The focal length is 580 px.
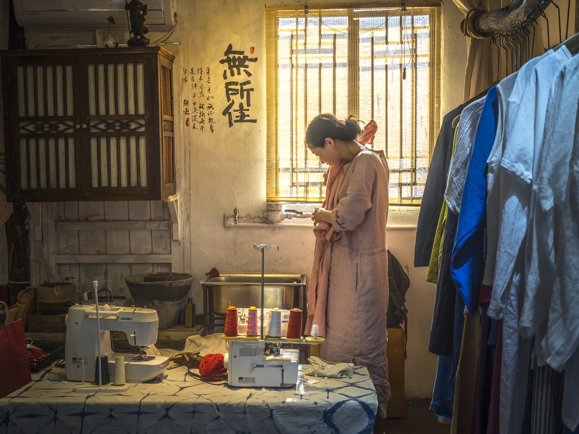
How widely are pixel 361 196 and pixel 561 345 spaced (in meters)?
1.69

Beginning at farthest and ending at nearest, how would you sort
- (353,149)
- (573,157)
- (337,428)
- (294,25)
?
(294,25), (353,149), (337,428), (573,157)

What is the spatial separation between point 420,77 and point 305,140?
3.49 feet

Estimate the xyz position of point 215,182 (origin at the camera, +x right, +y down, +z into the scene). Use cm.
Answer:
(-54, -25, 418)

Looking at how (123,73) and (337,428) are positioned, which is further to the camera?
(123,73)

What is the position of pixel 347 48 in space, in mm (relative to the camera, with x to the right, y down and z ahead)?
(405, -1184, 4033)

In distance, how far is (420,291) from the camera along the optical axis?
13.5ft

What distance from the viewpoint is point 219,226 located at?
4.20 m

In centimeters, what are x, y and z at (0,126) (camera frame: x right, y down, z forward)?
(-199, -62, 395)

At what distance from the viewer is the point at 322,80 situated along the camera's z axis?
4043 mm

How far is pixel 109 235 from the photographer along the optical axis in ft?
13.8

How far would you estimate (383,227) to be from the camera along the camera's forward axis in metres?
3.17

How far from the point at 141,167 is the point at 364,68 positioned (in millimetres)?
1677

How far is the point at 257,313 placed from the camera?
254cm

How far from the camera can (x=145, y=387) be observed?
8.31 ft

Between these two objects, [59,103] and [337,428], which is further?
[59,103]

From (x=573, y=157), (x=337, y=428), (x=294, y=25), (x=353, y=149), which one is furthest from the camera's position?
(x=294, y=25)

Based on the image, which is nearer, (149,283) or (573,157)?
(573,157)

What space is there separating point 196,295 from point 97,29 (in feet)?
6.66

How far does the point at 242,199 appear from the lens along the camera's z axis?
13.7ft

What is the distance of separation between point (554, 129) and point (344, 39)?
9.01 feet

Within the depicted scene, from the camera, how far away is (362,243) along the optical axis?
3102mm

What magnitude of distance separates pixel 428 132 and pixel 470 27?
4.39 feet
